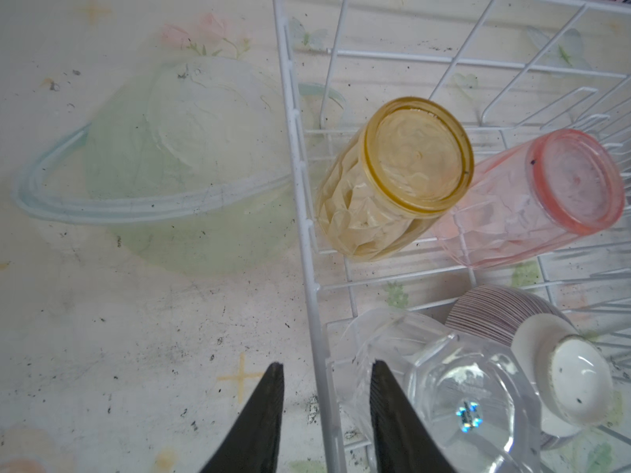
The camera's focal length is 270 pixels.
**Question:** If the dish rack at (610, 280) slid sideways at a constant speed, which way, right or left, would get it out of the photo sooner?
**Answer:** right

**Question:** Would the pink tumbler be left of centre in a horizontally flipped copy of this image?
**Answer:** yes

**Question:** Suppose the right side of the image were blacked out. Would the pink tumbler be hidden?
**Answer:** yes

